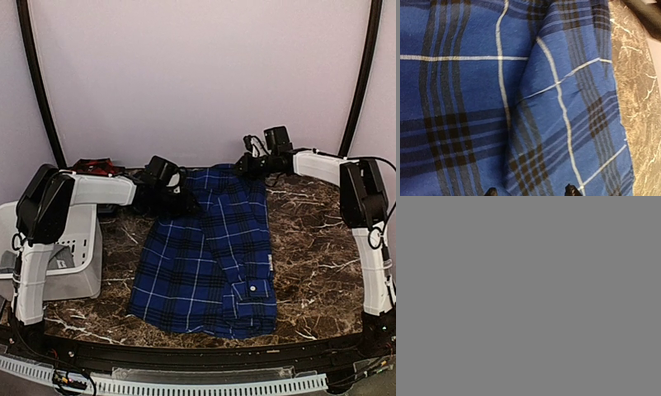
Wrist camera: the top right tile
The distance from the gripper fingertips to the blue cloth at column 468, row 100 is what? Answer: Approximately 3.2 inches
